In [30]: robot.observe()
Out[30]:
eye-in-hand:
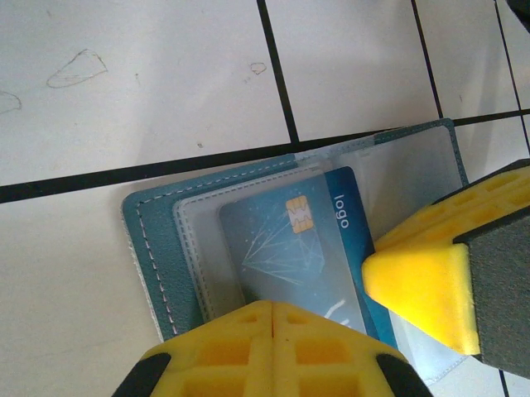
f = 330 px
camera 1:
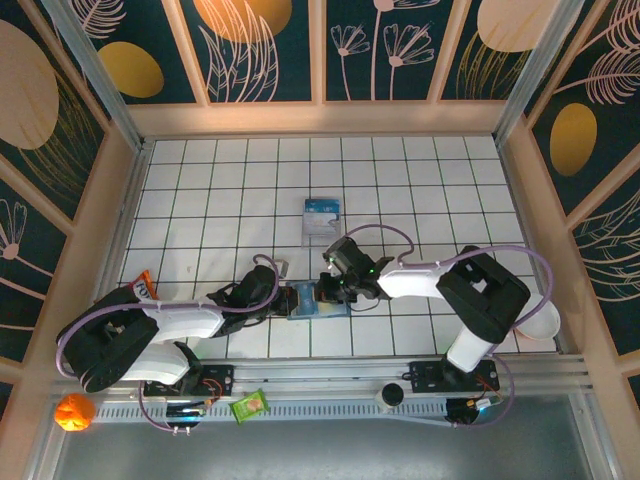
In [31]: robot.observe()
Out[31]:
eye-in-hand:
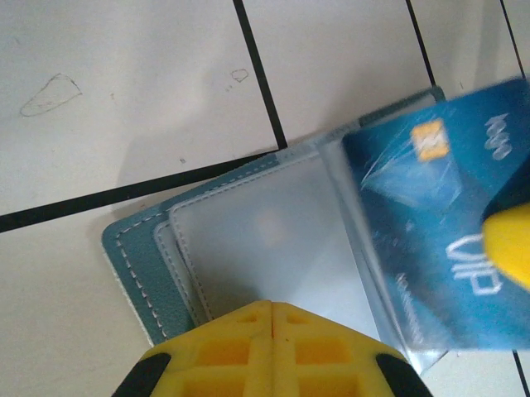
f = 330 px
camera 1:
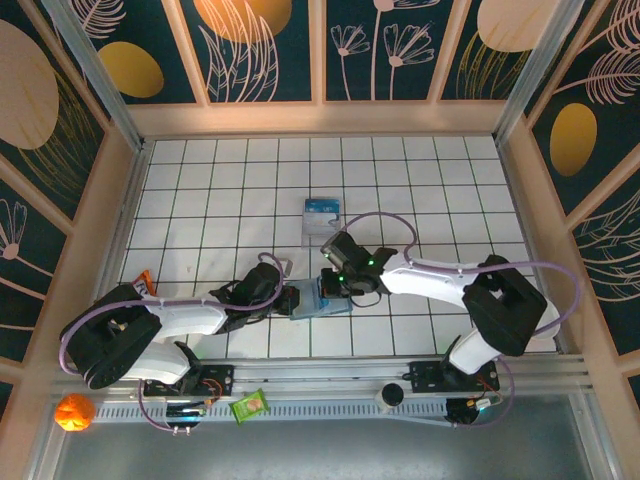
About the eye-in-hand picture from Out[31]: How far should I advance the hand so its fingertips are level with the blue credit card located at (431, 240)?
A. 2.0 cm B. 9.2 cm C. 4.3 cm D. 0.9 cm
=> A.
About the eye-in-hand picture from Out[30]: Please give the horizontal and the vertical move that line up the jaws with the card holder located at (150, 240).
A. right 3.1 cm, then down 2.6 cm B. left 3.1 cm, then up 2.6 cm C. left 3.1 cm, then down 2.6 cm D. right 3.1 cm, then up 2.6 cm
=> B.
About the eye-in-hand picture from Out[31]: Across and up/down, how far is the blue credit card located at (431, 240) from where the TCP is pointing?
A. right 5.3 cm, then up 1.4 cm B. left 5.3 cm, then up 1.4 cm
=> A.
